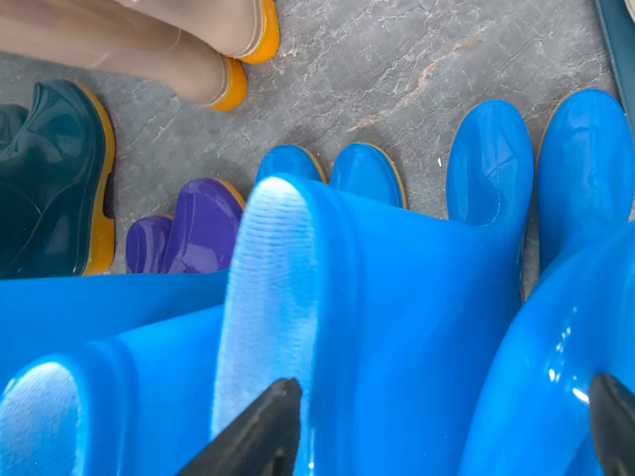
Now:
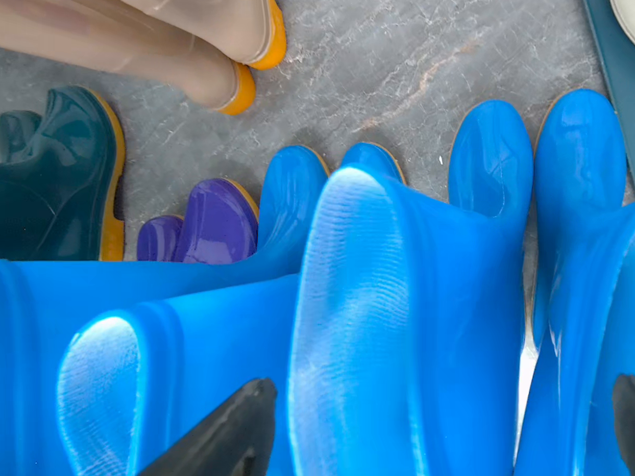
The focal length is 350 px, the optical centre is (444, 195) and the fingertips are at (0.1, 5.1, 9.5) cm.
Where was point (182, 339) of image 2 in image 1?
[135, 377]
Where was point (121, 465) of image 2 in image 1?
out of view
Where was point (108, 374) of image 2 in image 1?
[56, 417]
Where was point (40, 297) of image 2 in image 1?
out of view
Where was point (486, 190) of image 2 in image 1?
[482, 195]
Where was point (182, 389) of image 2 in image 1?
[134, 433]
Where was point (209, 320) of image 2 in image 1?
[165, 353]
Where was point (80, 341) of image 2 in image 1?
[17, 387]
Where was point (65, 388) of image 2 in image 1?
[1, 439]
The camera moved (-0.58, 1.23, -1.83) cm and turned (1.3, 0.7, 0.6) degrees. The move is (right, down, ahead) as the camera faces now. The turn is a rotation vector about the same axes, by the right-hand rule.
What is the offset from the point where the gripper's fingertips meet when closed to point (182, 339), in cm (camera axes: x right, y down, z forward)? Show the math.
Same point in image 1: (135, 377)
Lens distortion: small
Without the rotation = (135, 377) rotated by (-1.3, -0.7, -0.6) degrees = (125, 393)
Disparity in x = 125 − 182 = -57 px
Pixels from centre = 125 − 444 = -319 px
Depth = (focal length × move right − pixels from centre × move ahead) / disparity = (350 × (-0.58) − (-319) × (-1.83)) / (-57) = (-203 − 583.77) / (-57) = -786.77 / (-57) = 13.8 cm
Right of the camera ≈ -10.3 cm
Down from the camera ≈ 5.3 cm
From the fingertips = (right, down, depth) − fingertips = (-10.3, 5.3, 13.8) − (0.1, 5.1, 9.5) = (-10.4, 0.2, 4.3) cm
Would the fingertips close on that exact spot? no
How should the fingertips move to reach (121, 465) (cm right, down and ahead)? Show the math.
Same point in image 1: out of view, so can't triangulate
Depth by eye ≈ 13.6 cm
Right of the camera ≈ -12.6 cm
Down from the camera ≈ 9.8 cm
From the fingertips = (right, down, depth) − fingertips = (-12.6, 9.8, 13.6) − (0.1, 5.1, 9.5) = (-12.7, 4.7, 4.1) cm
Would the fingertips close on that exact spot? no
